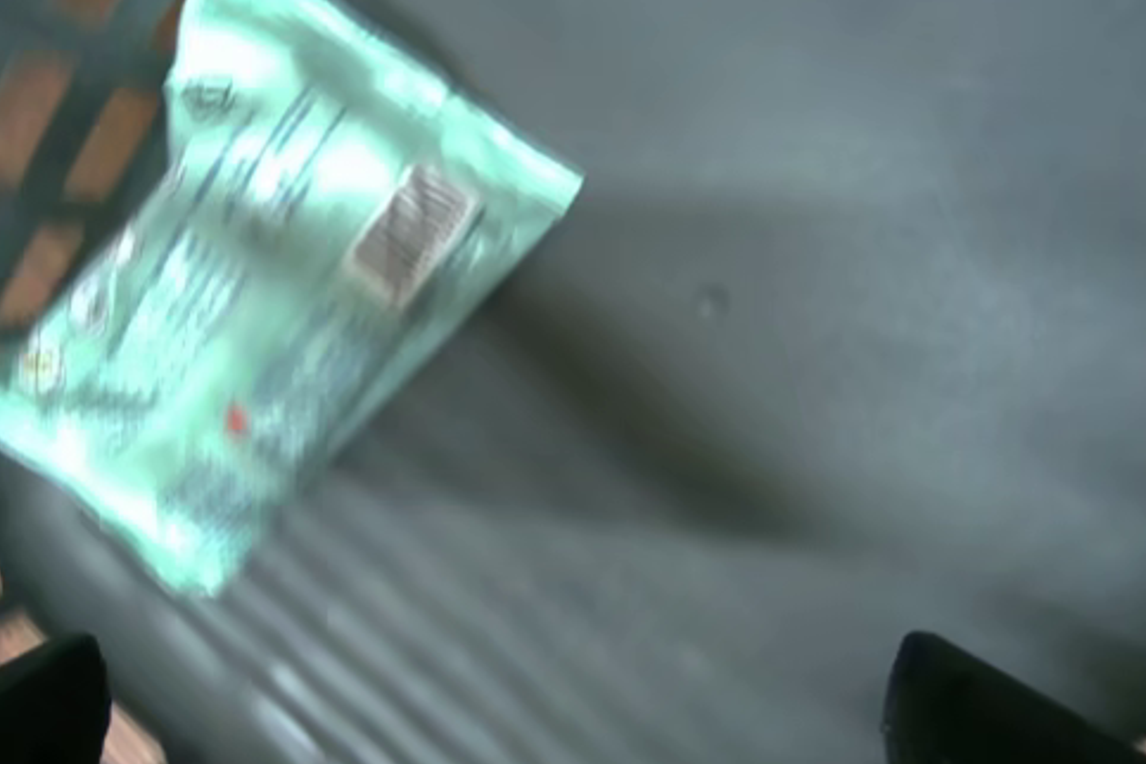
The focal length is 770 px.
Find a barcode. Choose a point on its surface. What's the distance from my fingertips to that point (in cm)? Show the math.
Where the fingertips would meet: at (475, 676), depth ~ 9.5 cm
Barcode: at (409, 243), depth ~ 15.4 cm
Ahead = object depth - fingertip depth = 15.4 - 9.5 = 5.9 cm
Right of the fingertips ~ -1.4 cm
Down from the fingertips ~ -6.6 cm
Total distance = sqrt(ahead**2 + right**2 + down**2) = sqrt(5.9**2 + (-1.4)**2 + (-6.6)**2) = 9.0 cm
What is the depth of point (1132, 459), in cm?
15.1
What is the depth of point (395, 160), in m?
0.152
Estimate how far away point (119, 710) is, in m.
0.208
